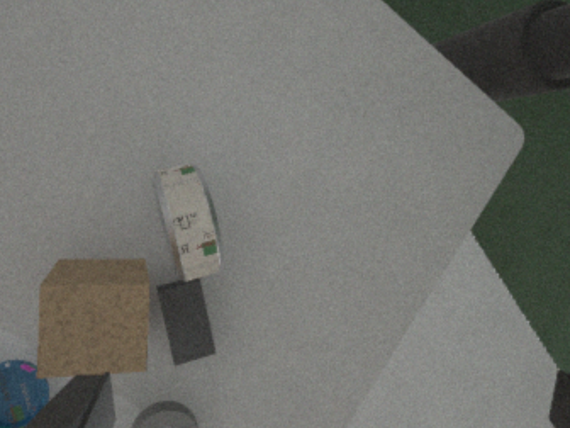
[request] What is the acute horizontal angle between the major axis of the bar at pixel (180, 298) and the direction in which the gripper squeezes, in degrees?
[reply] 78
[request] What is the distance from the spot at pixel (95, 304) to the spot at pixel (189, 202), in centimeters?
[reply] 9
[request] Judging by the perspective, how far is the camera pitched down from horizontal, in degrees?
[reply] 73
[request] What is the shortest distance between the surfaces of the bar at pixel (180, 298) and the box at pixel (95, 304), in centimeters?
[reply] 1
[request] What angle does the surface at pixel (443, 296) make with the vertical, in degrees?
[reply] 90
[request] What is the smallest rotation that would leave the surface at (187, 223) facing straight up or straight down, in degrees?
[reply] 6
